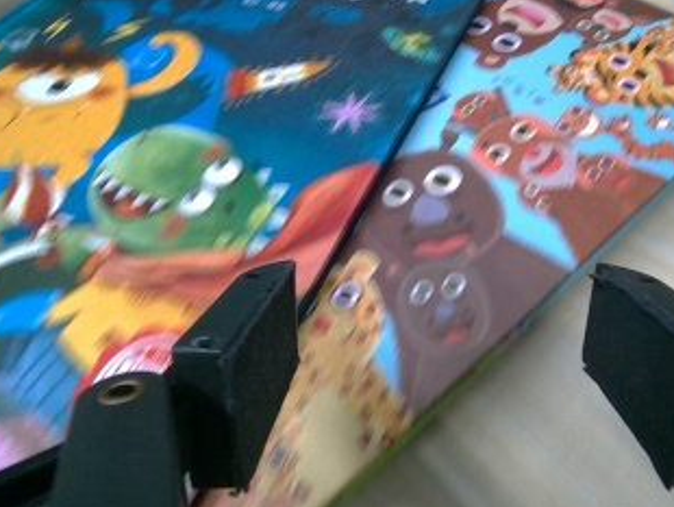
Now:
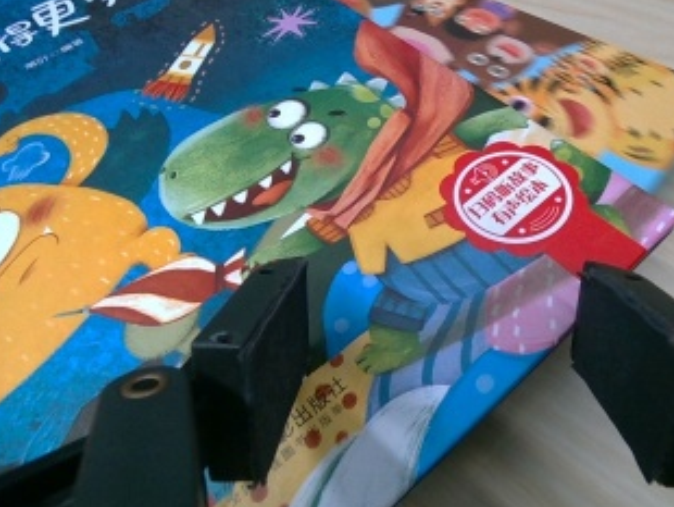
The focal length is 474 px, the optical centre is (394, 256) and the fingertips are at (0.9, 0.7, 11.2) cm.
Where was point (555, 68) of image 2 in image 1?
[649, 36]
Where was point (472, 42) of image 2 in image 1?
[581, 11]
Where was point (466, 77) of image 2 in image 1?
[570, 41]
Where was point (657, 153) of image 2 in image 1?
out of view
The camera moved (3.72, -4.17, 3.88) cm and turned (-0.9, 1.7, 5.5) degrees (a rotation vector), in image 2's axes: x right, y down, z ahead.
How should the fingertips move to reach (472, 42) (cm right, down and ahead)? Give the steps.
In image 1: (581, 11)
Lens distortion: small
Without the rotation = (581, 11) rotated by (0.9, -1.7, -5.5) degrees = (542, -12)
Parallax in x = 542 - 472 = 70 px
Pixels from centre = 542 - 394 = 148 px
Depth = (focal length × move right - pixels from centre × move ahead) / parallax = (474 × 3.72 - 148 × 3.88) / 70 = (1763.28 - 574.24) / 70 = 1189.04 / 70 = 17.0 cm
Right of the camera = (x - centre x) × depth / focal length = (472 - 394) × 17.0 / 474 = 2.8 cm
Down from the camera = (y - centre y) × depth / focal length = (42 - 256) × 17.0 / 474 = -7.7 cm
From the fingertips = (right, down, depth) - fingertips = (2.8, -7.7, 17.0) - (0.9, 0.7, 11.2) = (1.9, -8.4, 5.8) cm
If I closed now, would that point be between the fingertips? no
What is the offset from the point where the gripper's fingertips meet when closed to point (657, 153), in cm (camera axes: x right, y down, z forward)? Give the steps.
In image 1: out of view, so can't triangulate
Depth by eye ≈ 13.6 cm
Right of the camera = (x - centre x) × depth / focal length = (657 - 394) × 13.6 / 474 = 7.5 cm
Down from the camera = (y - centre y) × depth / focal length = (153 - 256) × 13.6 / 474 = -3.0 cm
From the fingertips = (right, down, depth) - fingertips = (7.5, -3.0, 13.6) - (0.9, 0.7, 11.2) = (6.6, -3.7, 2.4) cm
If I closed now, would that point be between the fingertips? no
